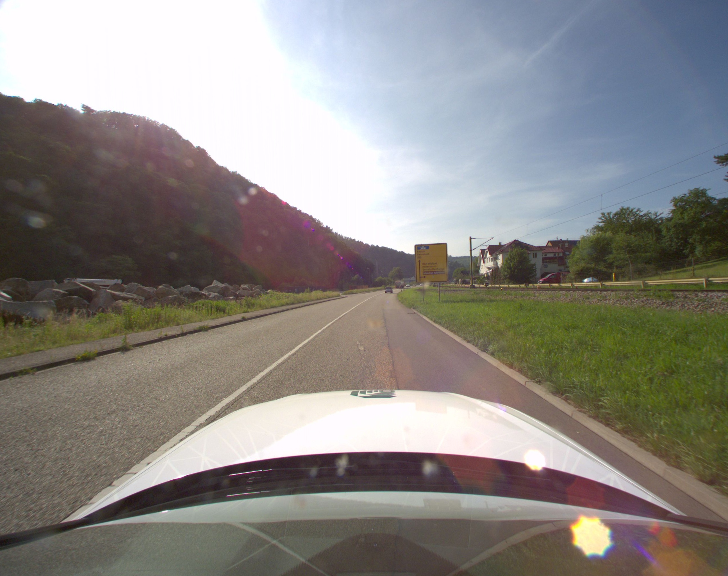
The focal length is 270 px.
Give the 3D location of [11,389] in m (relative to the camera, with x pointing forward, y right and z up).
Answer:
(4.21, -5.53, -1.57)

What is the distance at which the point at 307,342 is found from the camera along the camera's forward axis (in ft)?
25.1

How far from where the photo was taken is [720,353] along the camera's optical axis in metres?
3.80

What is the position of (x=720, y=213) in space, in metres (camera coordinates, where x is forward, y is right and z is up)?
(33.37, 43.08, 8.74)

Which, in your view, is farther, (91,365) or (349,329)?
(349,329)

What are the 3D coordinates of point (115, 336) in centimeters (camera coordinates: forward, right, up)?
(815, -759, -149)

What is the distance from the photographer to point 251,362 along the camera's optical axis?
18.6 ft

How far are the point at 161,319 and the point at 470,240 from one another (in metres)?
37.9

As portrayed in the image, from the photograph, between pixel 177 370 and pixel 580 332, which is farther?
pixel 580 332

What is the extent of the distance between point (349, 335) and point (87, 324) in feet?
25.1

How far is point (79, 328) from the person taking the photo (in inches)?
312

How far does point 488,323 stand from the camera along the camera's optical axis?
9094 millimetres

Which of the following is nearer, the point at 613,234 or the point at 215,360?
the point at 215,360

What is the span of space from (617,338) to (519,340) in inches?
65.4

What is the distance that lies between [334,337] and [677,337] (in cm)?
752

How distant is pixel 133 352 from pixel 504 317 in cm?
1103

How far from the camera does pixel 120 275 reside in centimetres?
6960

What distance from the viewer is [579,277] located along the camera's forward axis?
119ft

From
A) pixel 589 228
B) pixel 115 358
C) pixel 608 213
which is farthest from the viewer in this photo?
pixel 608 213

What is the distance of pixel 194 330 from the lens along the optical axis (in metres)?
9.56

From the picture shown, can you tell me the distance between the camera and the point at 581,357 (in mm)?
4018

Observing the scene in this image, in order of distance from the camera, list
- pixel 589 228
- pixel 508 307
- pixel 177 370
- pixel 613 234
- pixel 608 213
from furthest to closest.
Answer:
pixel 608 213, pixel 589 228, pixel 613 234, pixel 508 307, pixel 177 370

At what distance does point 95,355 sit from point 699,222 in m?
56.8
